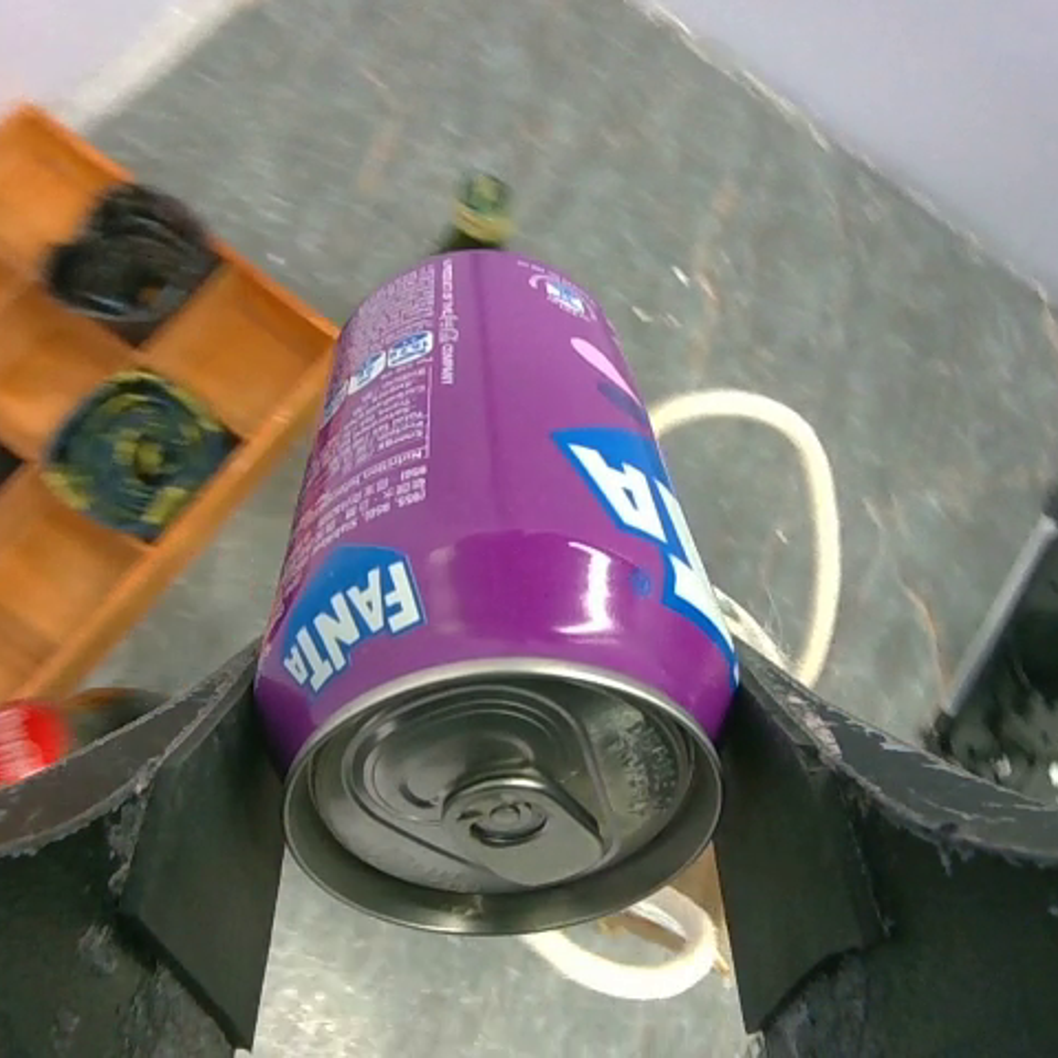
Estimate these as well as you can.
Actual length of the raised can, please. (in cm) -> Roughly 11.4 cm
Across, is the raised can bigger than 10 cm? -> No
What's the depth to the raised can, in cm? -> Roughly 10.0 cm
